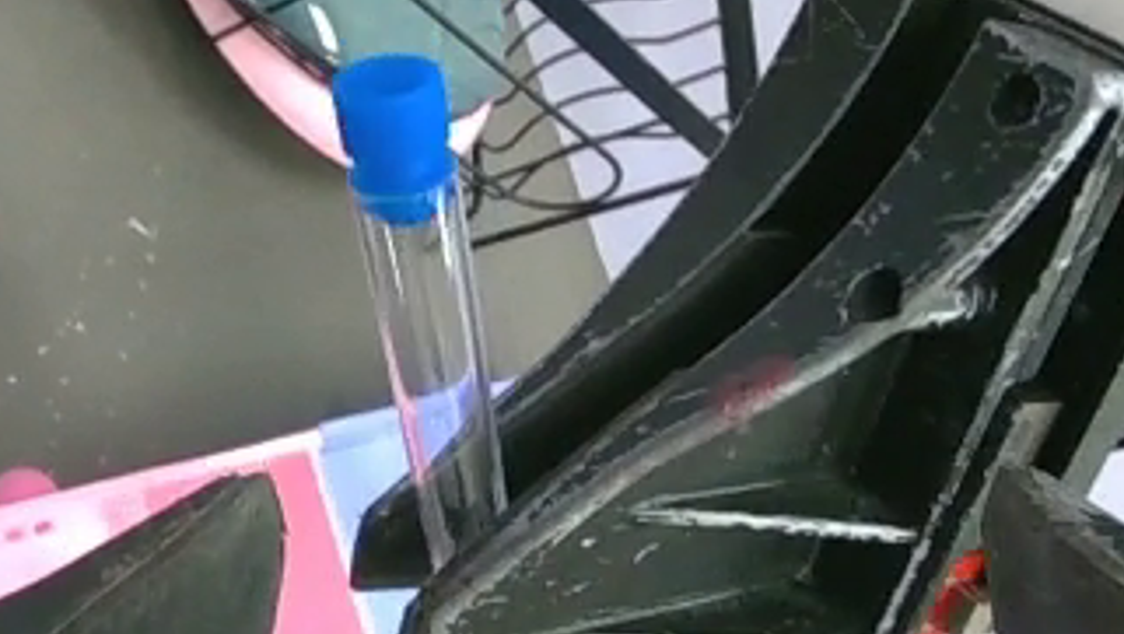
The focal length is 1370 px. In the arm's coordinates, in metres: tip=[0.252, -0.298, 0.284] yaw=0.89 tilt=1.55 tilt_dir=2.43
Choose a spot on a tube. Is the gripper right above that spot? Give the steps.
Tube: at (425, 309)
Where the gripper would land: left of the image
Error right in the image ≈ -0.014 m, after correcting for the viewing angle (in raw pixels, the point is right of the landing spot)
Error up in the image ≈ 0.026 m
Image right, in the arm's axes = (cos(yaw), sin(yaw)) = (cos(0.89), sin(0.89)) = (0.629, 0.777)
Image up, in the arm's axes = (-sin(yaw), cos(yaw)) = (-0.777, 0.629)
Move = error right * image right + error up * image up = -0.014 * (0.629, 0.777) + 0.026 * (-0.777, 0.629) = (-0.029, 0.005) m
New position = tip + move = (0.252, -0.298) + (-0.029, 0.005) = (0.223, -0.293) m
Length of the move = sqrt((-0.029)^2 + 0.005^2) = 0.029 m
Lined up (within 0.02 m)? 0.029 >= 0.02, so no
